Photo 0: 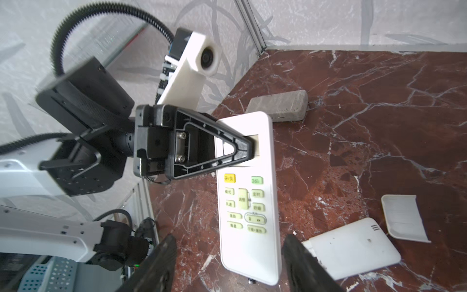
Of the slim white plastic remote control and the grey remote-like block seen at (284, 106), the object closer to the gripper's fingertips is the slim white plastic remote control.
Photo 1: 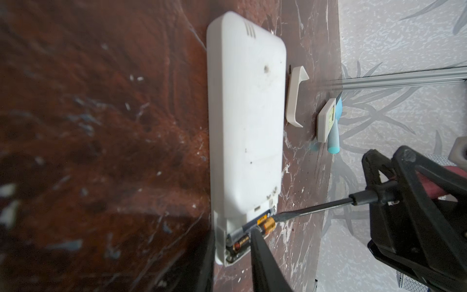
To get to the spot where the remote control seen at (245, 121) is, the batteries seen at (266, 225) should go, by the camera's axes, 1.7 cm left, 6.2 cm up and 2.5 cm back.
